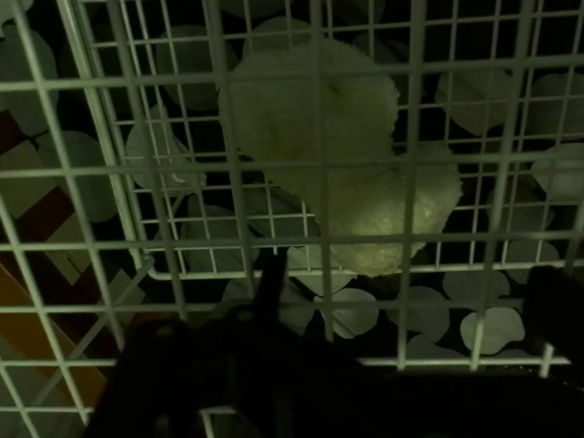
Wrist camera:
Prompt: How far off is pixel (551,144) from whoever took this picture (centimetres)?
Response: 46.4 centimetres

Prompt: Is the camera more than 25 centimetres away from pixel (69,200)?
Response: Yes

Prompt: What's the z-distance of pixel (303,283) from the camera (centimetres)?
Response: 59.1 centimetres

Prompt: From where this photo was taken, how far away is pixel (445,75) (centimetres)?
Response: 43.8 centimetres

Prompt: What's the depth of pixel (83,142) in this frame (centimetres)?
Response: 51.0 centimetres

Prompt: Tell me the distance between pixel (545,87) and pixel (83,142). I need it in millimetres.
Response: 494 millimetres

